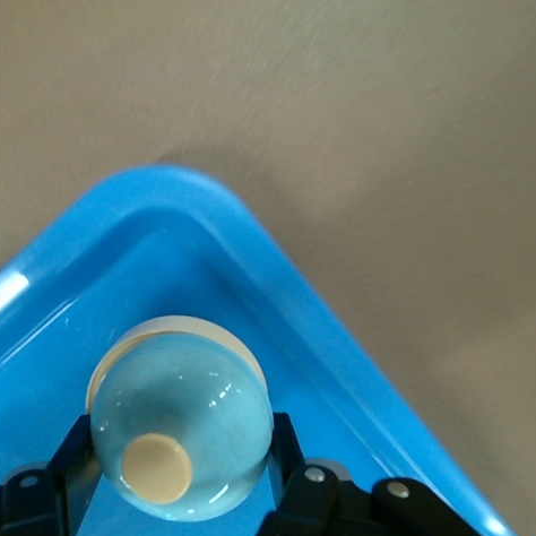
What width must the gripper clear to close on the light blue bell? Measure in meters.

About 0.056 metres.

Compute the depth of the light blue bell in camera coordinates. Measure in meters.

About 0.122 metres from the camera.

